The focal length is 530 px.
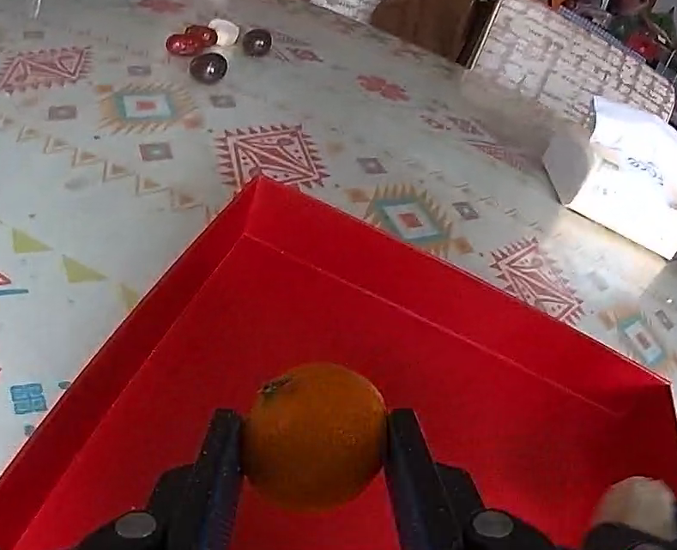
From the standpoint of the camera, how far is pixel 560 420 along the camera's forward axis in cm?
23.3

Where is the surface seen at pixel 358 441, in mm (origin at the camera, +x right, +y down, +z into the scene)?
(4, 36, 109)

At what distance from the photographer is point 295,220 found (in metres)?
0.238

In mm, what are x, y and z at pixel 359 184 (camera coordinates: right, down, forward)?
(14, -56, 328)

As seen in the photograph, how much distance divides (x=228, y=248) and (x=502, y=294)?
0.411ft

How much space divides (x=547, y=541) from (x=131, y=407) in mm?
139

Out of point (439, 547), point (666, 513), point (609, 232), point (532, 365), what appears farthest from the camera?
point (609, 232)

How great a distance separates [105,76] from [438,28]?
66.7 centimetres

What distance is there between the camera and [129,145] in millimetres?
277

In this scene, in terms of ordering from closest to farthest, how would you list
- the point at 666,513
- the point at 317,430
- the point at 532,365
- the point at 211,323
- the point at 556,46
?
1. the point at 317,430
2. the point at 666,513
3. the point at 211,323
4. the point at 532,365
5. the point at 556,46

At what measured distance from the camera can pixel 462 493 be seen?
88 millimetres

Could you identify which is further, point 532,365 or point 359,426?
point 532,365

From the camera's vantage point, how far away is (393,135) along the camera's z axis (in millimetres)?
403

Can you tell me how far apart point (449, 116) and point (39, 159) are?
1.215 ft

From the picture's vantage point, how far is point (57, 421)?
0.125 meters

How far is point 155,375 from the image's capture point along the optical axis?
17.8 centimetres

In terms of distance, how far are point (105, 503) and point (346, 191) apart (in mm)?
228

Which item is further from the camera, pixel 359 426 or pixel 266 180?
pixel 266 180

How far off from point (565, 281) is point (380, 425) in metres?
0.264

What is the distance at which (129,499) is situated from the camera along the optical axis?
0.142m

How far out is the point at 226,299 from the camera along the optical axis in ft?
0.708

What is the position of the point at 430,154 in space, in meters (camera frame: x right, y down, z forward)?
(0.072, -0.094, 0.400)
